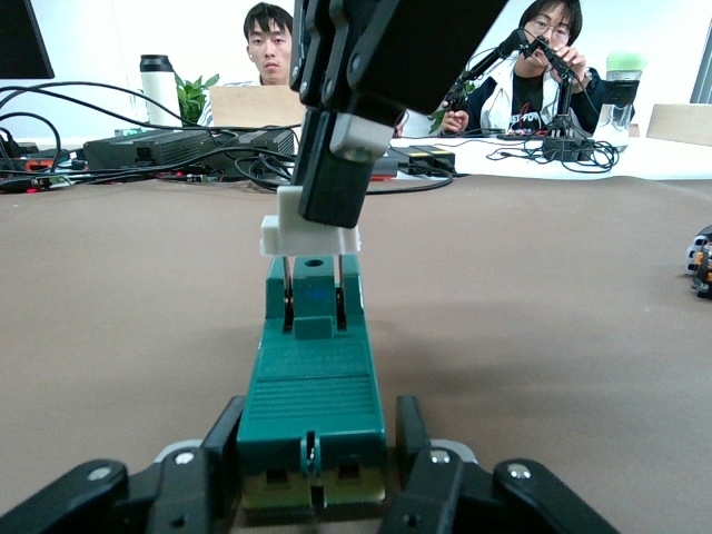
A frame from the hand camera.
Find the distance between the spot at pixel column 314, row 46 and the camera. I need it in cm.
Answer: 17 centimeters
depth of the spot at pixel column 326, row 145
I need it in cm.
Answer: 16 centimeters
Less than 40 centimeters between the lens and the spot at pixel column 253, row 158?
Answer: No
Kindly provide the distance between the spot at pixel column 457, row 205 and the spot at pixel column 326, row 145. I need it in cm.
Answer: 36 centimeters
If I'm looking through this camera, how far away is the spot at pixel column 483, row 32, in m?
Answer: 0.13 meters
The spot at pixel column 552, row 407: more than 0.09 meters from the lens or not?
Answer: Yes
